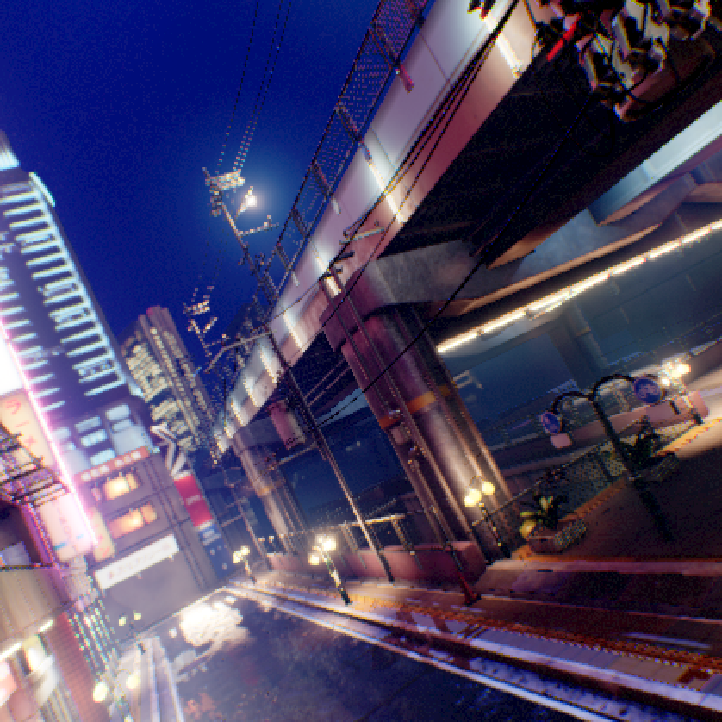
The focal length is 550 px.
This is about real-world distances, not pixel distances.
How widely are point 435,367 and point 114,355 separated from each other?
66416mm

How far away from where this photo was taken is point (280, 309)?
80.0 ft

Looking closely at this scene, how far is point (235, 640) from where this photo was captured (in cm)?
2192

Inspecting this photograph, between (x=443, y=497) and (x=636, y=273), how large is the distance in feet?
155

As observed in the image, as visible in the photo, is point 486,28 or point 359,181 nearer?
point 486,28

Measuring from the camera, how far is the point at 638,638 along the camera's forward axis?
842 centimetres

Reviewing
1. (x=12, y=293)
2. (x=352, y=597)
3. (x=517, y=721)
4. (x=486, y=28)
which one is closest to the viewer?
(x=517, y=721)

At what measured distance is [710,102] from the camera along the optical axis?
12931 mm

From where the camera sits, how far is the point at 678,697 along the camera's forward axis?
6772 mm

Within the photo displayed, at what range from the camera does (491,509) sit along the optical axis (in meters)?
16.0

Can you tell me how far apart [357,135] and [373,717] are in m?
13.8

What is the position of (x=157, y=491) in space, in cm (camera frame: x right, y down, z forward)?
(-1647, 1065, 4315)

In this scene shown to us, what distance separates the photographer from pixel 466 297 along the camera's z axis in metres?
17.3

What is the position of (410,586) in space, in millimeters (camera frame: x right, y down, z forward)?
(1514, 7045, 16778)

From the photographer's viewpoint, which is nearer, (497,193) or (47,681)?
(47,681)

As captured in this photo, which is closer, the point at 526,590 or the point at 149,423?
the point at 526,590

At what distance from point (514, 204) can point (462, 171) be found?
2580 mm

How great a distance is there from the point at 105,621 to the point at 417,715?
28.1 metres

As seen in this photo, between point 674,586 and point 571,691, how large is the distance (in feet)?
8.34

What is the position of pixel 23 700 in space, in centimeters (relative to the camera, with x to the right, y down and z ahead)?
(-703, 707, 1073)

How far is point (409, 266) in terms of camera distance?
16950mm

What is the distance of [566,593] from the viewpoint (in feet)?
36.1

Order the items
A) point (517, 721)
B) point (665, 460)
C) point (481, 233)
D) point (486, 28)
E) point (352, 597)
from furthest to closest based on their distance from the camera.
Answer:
point (352, 597) > point (481, 233) > point (665, 460) > point (486, 28) > point (517, 721)
